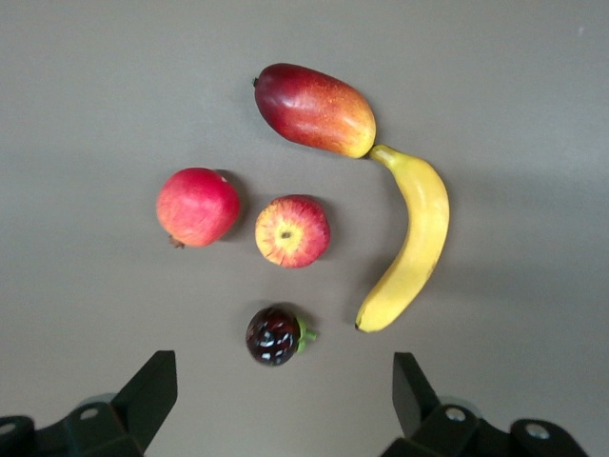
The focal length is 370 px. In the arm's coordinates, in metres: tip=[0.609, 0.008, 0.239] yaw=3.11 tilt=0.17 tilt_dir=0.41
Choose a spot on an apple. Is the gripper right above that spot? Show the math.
Apple: at (293, 231)
Spot straight below the gripper: (332, 254)
Offset right in the picture ≈ -0.030 m
Offset up in the picture ≈ 0.035 m
Picture right, in the arm's axes = (cos(yaw), sin(yaw)) = (cos(3.11), sin(3.11)) = (-1.000, 0.032)
Picture up, in the arm's axes = (-sin(yaw), cos(yaw)) = (-0.032, -1.000)
Move = offset right × picture right + offset up × picture up = -0.030 × (-1.000, 0.032) + 0.035 × (-0.032, -1.000) = (0.029, -0.036) m
Goal = tip + move = (0.609, 0.008) + (0.029, -0.036) = (0.638, -0.028) m
Length of the move = √(0.029² + (-0.036)²) = 0.046 m
Lined up (within 0.02 m)? 0.046 ≥ 0.02, so no
